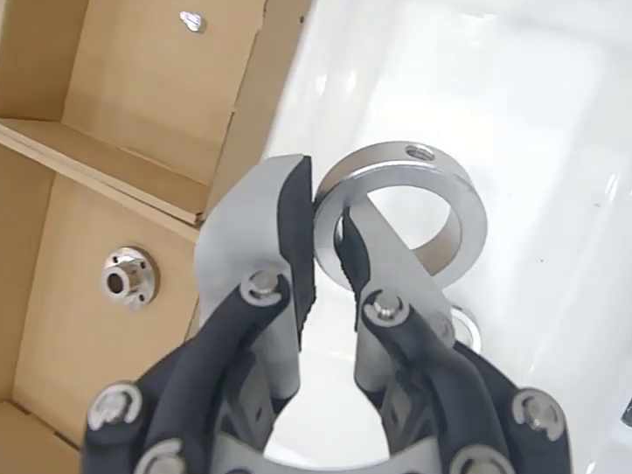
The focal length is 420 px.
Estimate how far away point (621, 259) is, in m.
0.265
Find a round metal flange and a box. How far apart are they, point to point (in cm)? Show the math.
Round metal flange: pixel (127, 271), depth ≈ 35.3 cm
Box: pixel (100, 124), depth ≈ 37.2 cm
Difference in the image plane ≈ 13.4 cm
Depth difference = 37.2 − 35.3 = 1.9 cm
Total distance = √(difference in the image plane² + depth difference²) = √(13.4² + 1.9²) = 13.5 cm
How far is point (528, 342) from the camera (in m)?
0.286
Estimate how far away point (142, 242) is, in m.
0.366
